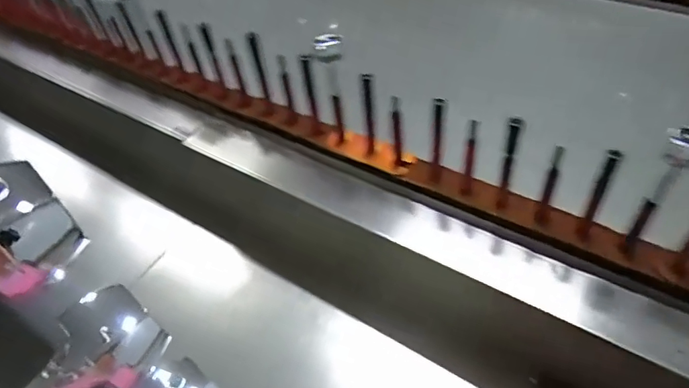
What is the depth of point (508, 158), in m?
0.594
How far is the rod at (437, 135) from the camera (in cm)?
64.1
